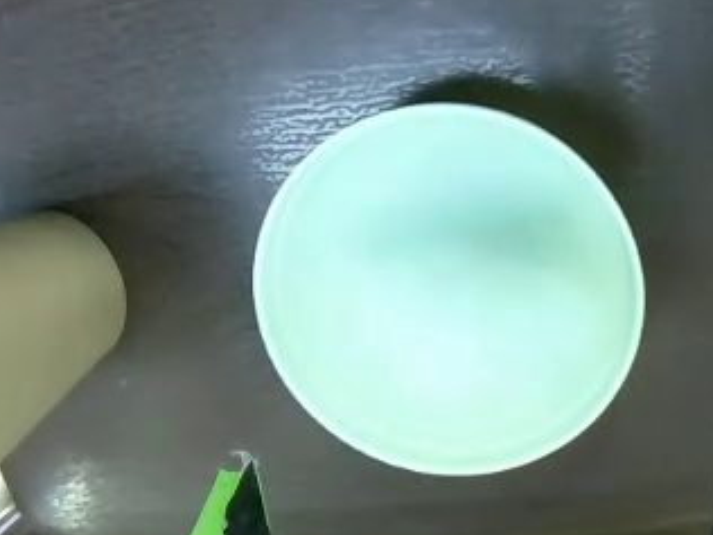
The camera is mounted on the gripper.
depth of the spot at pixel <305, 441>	327 mm
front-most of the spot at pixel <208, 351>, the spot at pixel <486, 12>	The spot at pixel <486, 12>
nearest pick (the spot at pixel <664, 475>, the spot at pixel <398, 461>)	The spot at pixel <398, 461>
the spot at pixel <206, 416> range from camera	333 mm
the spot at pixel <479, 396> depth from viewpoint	252 mm
